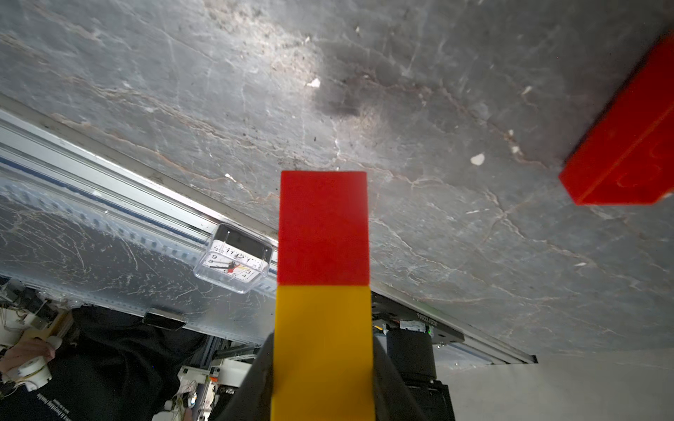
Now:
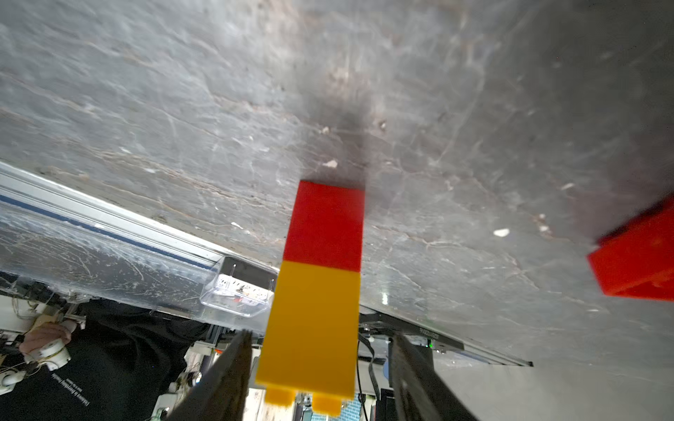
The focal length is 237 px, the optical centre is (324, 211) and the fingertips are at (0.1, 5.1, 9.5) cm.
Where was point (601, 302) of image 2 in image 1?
[587, 251]
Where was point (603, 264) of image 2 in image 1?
[572, 177]
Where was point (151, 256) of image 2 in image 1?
[147, 230]
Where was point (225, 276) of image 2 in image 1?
[218, 243]
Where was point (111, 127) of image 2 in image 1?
[115, 56]
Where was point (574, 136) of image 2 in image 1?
[521, 26]
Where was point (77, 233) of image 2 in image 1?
[74, 204]
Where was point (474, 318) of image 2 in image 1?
[468, 290]
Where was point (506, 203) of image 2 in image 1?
[476, 118]
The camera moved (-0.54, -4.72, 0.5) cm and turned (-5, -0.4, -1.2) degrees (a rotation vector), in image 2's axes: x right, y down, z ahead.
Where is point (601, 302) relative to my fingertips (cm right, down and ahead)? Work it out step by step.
In image 1: (587, 251)
Lens distortion: small
Corrected for the turn = (587, 251) rotated by (5, 0.4, 1.2) degrees = (587, 236)
Parallax in y = 236 - 302 = -66 px
Pixels from centre = 236 - 211 = 25 px
Depth = (focal length · move down - pixels from centre · move ahead) / parallax = (237 · (-4.72) - 25 · 0.5) / (-66) = (-1118.64 - 12.5) / (-66) = -1131.14 / (-66) = 17.1 cm
Right of the camera ≈ 20.1 cm
Down from the camera ≈ 6.2 cm
From the fingertips = (right, down, depth) - fingertips = (20.1, 6.2, 17.1) - (0.1, 5.1, 9.5) = (20.0, 1.1, 7.6) cm
If I closed now, would that point be between the fingertips? no
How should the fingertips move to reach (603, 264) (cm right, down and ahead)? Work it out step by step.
In image 1: (572, 177)
Lens distortion: small
Corrected for the turn = (572, 177) rotated by (5, 0.4, 1.2) degrees = (580, 161)
Parallax in y = 161 - 264 = -103 px
Pixels from centre = 161 - 211 = -50 px
Depth = (focal length · move down - pixels from centre · move ahead) / parallax = (237 · (-4.72) - (-50) · 0.5) / (-103) = (-1118.64 - (-25)) / (-103) = -1093.64 / (-103) = 10.6 cm
Right of the camera ≈ 12.6 cm
Down from the camera ≈ 2.2 cm
From the fingertips = (right, down, depth) - fingertips = (12.6, 2.2, 10.6) - (0.1, 5.1, 9.5) = (12.5, -2.9, 1.1) cm
If I closed now, would that point be between the fingertips? no
